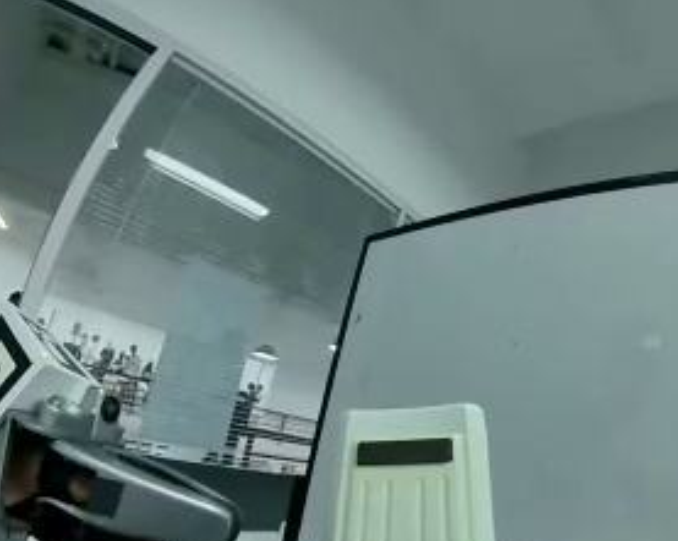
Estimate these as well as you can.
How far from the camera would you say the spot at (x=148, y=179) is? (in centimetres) about 135 centimetres
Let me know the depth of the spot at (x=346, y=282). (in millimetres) about 1772 millimetres
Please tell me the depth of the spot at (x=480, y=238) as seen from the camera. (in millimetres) about 663 millimetres
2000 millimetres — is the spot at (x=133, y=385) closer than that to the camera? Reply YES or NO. YES
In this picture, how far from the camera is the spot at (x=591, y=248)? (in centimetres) about 48 centimetres
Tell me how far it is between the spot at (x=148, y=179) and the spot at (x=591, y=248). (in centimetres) about 139 centimetres
